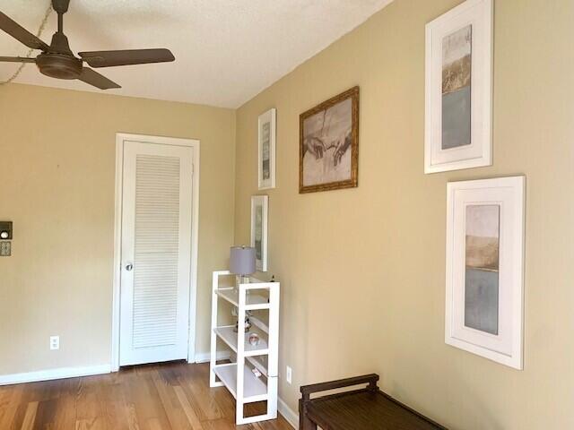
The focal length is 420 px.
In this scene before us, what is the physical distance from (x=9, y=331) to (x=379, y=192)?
10.9ft

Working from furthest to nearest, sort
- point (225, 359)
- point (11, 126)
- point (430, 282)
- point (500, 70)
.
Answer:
point (225, 359)
point (11, 126)
point (430, 282)
point (500, 70)

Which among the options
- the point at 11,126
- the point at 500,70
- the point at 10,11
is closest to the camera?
the point at 500,70

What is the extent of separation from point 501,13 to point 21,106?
3669 mm

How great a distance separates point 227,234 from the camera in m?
4.32

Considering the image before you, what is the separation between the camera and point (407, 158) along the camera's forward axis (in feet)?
6.27

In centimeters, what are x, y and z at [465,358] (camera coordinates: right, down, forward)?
(68, 55, 159)

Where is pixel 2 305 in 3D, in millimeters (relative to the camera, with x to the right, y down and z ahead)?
(-2385, 763, 3492)

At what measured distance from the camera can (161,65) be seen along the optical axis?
121 inches

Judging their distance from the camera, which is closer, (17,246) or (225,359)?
(17,246)

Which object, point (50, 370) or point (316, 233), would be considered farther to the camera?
point (50, 370)

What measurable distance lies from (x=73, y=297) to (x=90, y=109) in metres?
1.70

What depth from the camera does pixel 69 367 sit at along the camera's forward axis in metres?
3.70

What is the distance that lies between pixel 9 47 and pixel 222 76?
4.71 feet

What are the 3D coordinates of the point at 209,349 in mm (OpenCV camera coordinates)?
(-784, 1365, 4215)

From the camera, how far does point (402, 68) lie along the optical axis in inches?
77.1

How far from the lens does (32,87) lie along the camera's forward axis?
11.7 ft

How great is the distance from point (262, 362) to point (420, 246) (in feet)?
6.63

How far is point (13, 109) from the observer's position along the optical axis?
11.6ft

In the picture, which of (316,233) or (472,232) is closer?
(472,232)

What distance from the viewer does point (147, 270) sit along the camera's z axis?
3.96 metres

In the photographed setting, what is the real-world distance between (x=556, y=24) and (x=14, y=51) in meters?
3.16

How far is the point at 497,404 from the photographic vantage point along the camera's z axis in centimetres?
146
